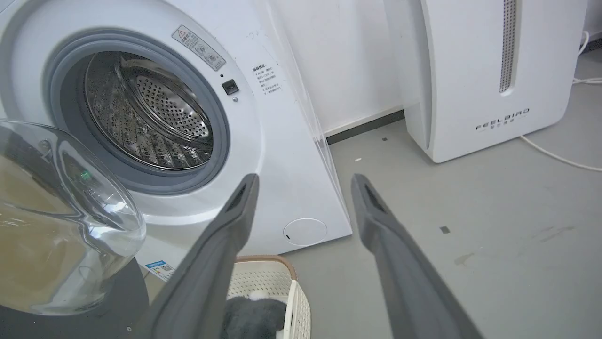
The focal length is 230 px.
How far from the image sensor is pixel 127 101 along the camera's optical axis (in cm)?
69.4

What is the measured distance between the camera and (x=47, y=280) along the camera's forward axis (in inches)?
8.82

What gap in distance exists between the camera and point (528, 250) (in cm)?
44.7

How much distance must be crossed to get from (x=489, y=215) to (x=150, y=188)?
80.1 cm

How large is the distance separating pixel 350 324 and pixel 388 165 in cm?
51.3

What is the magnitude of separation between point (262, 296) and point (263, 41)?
54.1 cm

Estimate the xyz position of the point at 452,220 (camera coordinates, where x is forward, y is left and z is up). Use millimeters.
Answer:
(566, -380, -134)

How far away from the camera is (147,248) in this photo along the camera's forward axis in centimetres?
62.2

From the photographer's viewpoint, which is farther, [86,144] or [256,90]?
[86,144]

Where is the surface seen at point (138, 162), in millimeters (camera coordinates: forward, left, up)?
(566, 401, 10)

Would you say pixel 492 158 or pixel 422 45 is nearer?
pixel 422 45

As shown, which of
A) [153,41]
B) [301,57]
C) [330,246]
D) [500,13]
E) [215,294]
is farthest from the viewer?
[301,57]

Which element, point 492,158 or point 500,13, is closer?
point 500,13

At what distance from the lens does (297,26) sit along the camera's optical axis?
76.5 centimetres

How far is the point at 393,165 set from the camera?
0.794m

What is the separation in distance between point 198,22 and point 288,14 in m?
0.515

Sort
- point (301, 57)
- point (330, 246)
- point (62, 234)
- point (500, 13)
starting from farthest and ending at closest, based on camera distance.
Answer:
point (301, 57) → point (330, 246) → point (500, 13) → point (62, 234)

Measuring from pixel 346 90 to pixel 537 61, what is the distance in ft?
1.771

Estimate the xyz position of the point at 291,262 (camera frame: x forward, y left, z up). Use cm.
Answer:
(65.2, 2.4, -27.0)

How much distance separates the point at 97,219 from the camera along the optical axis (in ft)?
0.915

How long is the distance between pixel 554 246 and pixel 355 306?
41.8cm

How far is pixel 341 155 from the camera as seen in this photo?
96.0 cm

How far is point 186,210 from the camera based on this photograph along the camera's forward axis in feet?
1.865
